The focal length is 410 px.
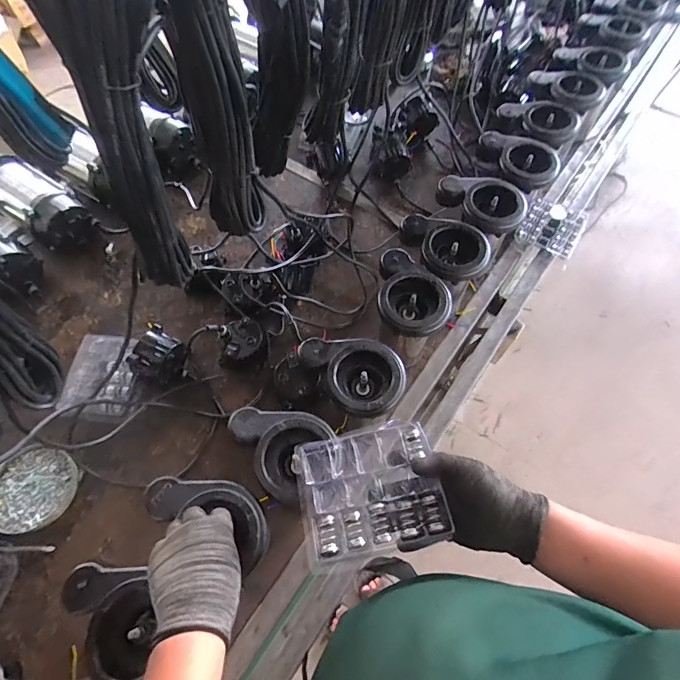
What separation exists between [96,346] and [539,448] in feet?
5.047

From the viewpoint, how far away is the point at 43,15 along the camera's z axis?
0.267m

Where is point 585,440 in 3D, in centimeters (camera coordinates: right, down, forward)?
(102.5, 42.0, 172.5)

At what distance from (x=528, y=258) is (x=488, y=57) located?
23.49 inches

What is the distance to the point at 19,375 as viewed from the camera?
0.393 metres

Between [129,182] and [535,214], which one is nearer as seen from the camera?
[129,182]

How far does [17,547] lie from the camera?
0.665m

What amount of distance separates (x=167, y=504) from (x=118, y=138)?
0.435 m

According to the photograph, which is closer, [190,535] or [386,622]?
[386,622]

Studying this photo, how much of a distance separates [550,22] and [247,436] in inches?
64.27

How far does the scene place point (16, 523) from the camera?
2.252 ft

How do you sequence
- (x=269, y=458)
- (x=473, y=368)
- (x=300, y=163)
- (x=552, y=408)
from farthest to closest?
(x=552, y=408) > (x=300, y=163) > (x=473, y=368) > (x=269, y=458)

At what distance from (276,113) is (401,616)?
1.862 feet

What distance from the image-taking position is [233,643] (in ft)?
2.043

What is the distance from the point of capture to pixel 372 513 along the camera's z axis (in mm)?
469

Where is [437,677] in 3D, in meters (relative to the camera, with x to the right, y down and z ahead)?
(0.069, 0.241, 0.295)

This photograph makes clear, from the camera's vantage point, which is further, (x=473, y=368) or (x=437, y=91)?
(x=437, y=91)

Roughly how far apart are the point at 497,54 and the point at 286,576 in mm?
1354

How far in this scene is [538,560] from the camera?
44.1cm

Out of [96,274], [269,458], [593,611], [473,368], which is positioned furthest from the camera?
[96,274]

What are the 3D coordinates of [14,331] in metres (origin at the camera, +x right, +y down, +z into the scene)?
(-0.293, -0.007, 0.373)

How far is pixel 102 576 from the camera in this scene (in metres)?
0.503

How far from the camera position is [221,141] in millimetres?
445
